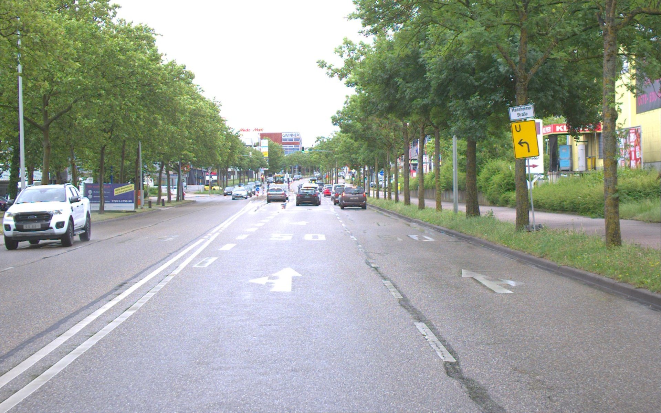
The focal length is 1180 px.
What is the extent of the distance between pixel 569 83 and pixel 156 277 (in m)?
20.9

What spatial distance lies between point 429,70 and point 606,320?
2700 centimetres

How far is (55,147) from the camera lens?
6093cm

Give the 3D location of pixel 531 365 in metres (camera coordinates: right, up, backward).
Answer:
(1.78, -1.42, -10.35)

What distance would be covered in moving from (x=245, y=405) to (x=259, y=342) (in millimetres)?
3372

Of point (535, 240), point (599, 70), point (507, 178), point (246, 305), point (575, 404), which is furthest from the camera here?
point (507, 178)

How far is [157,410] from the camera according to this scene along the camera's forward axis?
26.8 ft

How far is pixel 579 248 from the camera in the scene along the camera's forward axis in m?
23.3

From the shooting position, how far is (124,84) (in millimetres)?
55149

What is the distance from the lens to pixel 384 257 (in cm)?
2607

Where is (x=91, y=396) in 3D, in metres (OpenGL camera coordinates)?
(-1.74, -1.42, -8.68)

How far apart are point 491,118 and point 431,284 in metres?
19.2

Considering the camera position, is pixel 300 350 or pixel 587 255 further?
pixel 587 255

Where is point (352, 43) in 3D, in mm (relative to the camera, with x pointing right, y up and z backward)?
(1362, 8991, -67394)

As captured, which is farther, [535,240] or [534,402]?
[535,240]

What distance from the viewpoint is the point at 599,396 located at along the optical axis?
8.79 meters

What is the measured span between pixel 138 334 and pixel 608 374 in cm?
488

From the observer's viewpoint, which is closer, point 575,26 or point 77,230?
point 575,26

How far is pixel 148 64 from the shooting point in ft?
171

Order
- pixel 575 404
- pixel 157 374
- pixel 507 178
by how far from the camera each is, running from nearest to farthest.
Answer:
pixel 575 404 < pixel 157 374 < pixel 507 178

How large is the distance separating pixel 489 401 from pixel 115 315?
22.0ft

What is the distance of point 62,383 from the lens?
30.1 ft

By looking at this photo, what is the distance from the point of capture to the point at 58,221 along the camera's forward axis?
33.5m
